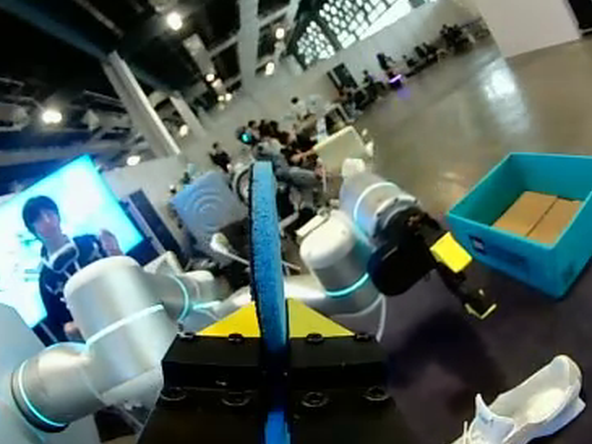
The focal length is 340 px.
closer one (the point at (326, 5), the point at (506, 8)) ... point at (506, 8)
foreground pick, the point at (310, 54) vs the point at (232, 242) ... point at (232, 242)
nearer of the point at (437, 86) and the point at (318, 59) ... point at (437, 86)
the point at (193, 119) camera depth (metres) ... 7.35
direct distance the point at (326, 5)–the point at (318, 59) (metres) ... 1.47
